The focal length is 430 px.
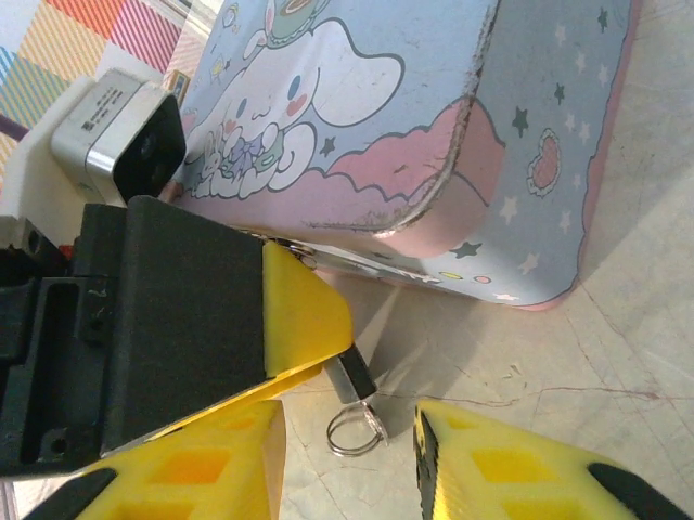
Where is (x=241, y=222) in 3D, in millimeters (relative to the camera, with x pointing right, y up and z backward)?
(-30, 12, -126)

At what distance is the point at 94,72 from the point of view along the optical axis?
62.6 centimetres

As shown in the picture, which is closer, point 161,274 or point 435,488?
point 435,488

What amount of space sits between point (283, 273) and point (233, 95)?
0.269 ft

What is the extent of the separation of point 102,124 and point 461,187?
118 millimetres

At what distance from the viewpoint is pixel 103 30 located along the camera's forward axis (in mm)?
631

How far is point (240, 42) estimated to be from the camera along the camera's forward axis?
6.90 inches

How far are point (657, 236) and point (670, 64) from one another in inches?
2.15

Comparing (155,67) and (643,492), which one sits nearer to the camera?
(643,492)

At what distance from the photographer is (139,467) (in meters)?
0.07

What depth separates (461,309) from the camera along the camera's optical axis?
0.15 metres

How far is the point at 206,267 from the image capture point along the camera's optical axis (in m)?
0.11

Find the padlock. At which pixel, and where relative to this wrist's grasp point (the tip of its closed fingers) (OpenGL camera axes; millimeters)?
(352, 377), offset (2, -5, -54)

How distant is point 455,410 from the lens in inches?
3.32

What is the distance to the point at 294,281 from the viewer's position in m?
0.12

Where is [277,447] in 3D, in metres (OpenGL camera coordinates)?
(-0.013, -0.037, -0.085)

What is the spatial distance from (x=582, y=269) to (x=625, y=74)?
64 mm

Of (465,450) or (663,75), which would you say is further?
(663,75)
